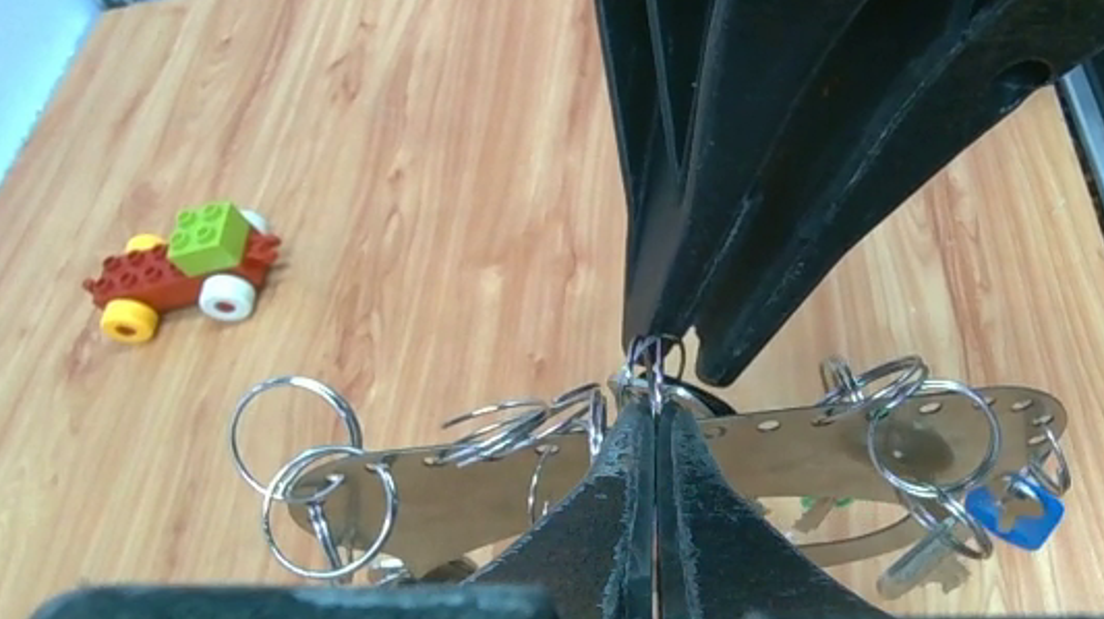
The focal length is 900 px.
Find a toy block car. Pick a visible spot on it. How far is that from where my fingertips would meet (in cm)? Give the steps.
Where the fingertips would meet: pixel (658, 426), depth ≈ 14.9 cm
Toy block car: pixel (201, 270), depth ≈ 48.4 cm
Forward = object depth - fingertip depth = 48.4 - 14.9 = 33.5 cm
Right of the fingertips ≈ -25.1 cm
Down from the fingertips ≈ -4.5 cm
Distance = sqrt(forward^2 + right^2 + down^2) = sqrt(33.5^2 + (-25.1)^2 + (-4.5)^2) = 42.1 cm
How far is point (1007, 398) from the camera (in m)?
0.165
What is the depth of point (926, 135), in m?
0.130
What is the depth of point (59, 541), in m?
0.447
